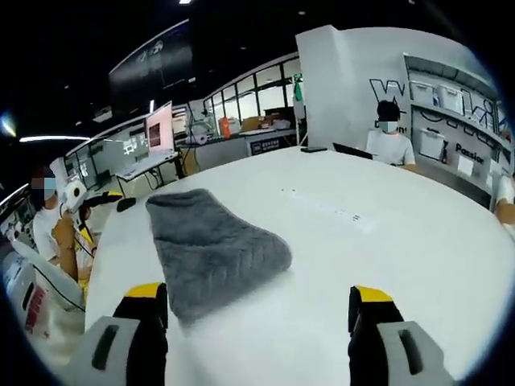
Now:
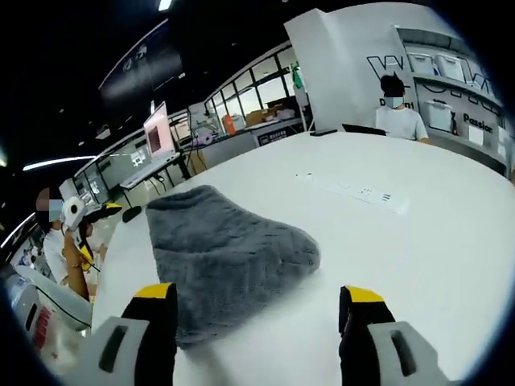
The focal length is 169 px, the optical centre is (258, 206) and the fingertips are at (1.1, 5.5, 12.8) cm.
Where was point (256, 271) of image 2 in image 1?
[245, 263]
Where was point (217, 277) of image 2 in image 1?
[214, 265]
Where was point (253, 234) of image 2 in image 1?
[242, 236]
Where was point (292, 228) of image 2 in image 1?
[273, 235]
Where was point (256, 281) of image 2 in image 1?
[244, 270]
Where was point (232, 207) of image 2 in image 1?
[225, 211]
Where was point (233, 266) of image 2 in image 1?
[227, 258]
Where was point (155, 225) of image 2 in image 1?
[158, 220]
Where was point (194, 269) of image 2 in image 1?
[196, 259]
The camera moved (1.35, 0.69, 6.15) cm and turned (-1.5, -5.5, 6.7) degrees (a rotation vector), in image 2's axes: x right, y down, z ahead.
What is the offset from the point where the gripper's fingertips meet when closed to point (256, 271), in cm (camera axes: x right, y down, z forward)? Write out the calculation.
Match in image 1: (245, 263)
Lens distortion: small
With the camera's turn undone = (245, 263) rotated by (1.5, 5.5, -6.7) degrees = (268, 258)
Disparity in y = 258 - 271 = -13 px
Pixels from centre = 258 - 206 = 52 px
Depth = (focal length * move down - pixels from centre * move ahead) / disparity = (169 * 0.69 - 52 * 6.15) / (-13) = (116.61 - 319.8) / (-13) = -203.19 / (-13) = 15.6 cm
Right of the camera ~ -0.2 cm
Down from the camera ~ 6.4 cm
From the fingertips = (right, down, depth) - fingertips = (-0.2, 6.4, 15.6) - (1.1, 5.5, 12.8) = (-1.3, 0.9, 2.8) cm
Between the fingers? no
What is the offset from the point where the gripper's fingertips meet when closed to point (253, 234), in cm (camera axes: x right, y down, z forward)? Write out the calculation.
Match in image 1: (242, 236)
Lens distortion: small
With the camera's turn undone = (242, 236) rotated by (1.5, 5.5, -6.7) degrees = (262, 232)
Disparity in x = 262 - 253 = 9 px, too small to triangulate
Estimated depth ~ 19.8 cm
Right of the camera = (x - centre x) * depth / focal length = (253 - 258) * 19.8 / 169 = -0.6 cm
Down from the camera = (y - centre y) * depth / focal length = (234 - 206) * 19.8 / 169 = 3.3 cm
From the fingertips = (right, down, depth) - fingertips = (-0.6, 3.3, 19.8) - (1.1, 5.5, 12.8) = (-1.7, -2.2, 7.0) cm
Between the fingers? no
